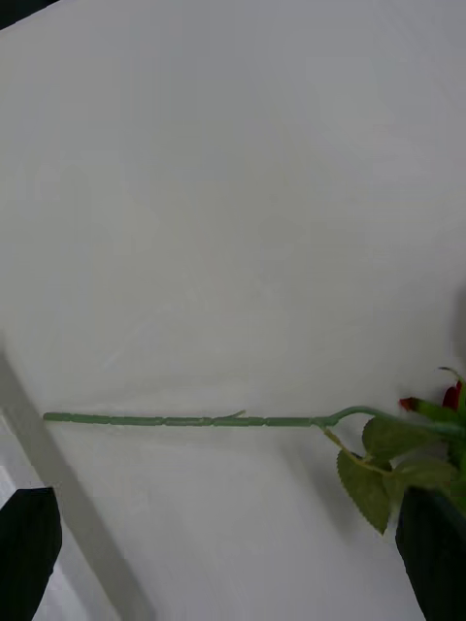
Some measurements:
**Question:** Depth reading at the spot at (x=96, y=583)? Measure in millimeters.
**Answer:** Approximately 255 mm.

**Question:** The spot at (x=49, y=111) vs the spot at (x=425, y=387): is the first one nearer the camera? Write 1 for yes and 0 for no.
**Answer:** 0

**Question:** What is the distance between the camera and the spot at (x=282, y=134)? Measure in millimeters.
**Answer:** Roughly 305 mm.

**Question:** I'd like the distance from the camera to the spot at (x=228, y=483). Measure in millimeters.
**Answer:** 264 mm, roughly.

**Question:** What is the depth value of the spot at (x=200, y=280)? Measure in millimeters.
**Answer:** About 288 mm from the camera.

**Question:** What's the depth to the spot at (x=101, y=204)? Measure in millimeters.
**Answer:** Its depth is about 300 mm.

